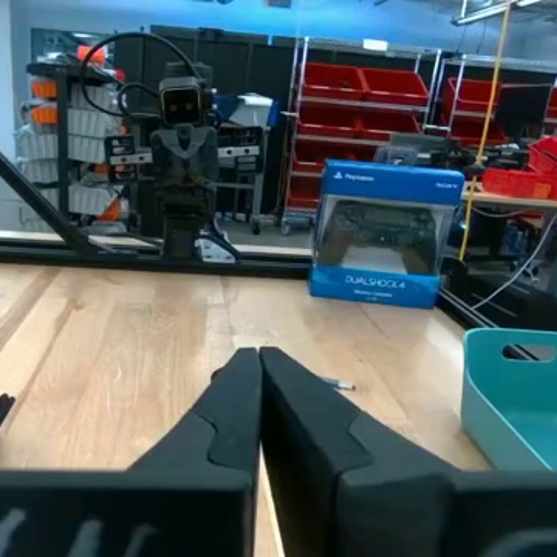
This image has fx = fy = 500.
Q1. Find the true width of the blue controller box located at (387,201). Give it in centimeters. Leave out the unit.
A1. 16.5

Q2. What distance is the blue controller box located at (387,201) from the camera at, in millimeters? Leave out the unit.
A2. 635

